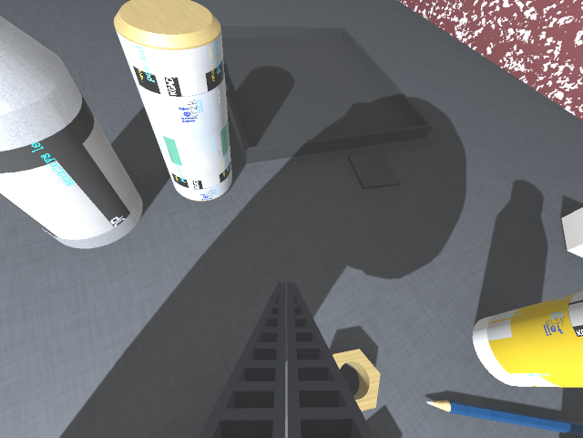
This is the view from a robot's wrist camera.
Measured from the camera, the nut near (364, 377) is 17 cm away.
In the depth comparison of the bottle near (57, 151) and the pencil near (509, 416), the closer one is the bottle.
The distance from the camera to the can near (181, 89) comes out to 14 cm.
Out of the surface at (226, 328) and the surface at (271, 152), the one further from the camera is the surface at (271, 152).
